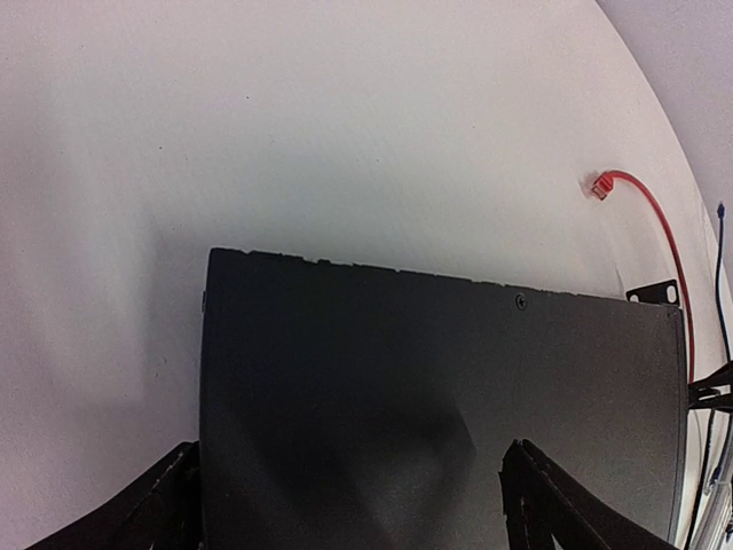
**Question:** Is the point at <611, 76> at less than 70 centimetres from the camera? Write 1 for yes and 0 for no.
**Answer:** 1

